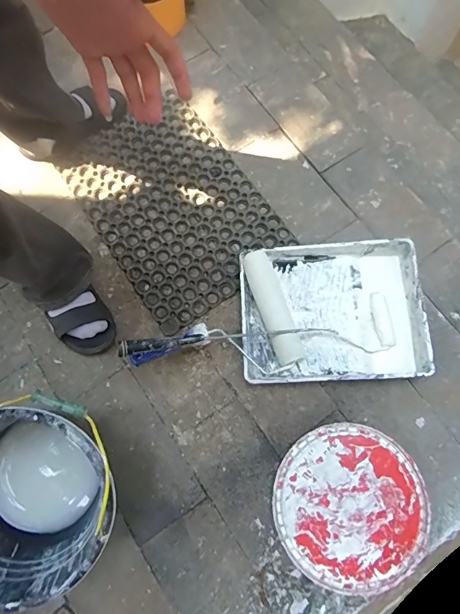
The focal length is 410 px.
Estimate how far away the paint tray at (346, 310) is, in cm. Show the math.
Endpoints: (240, 312), (425, 312)
Actual span ≈ 38.0 cm
Span in pixels = 425 - 240 = 185 px
Distance = focal length * actual span / span in pixels = 410 * 38.0 / 185 = 84.2 cm
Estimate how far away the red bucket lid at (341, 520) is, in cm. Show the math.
Endpoints: (350, 422), (350, 596)
Actual span ≈ 32.4 cm
Span in pixels = 596 - 422 = 174 px
Distance = focal length * actual span / span in pixels = 410 * 32.4 / 174 = 76.3 cm
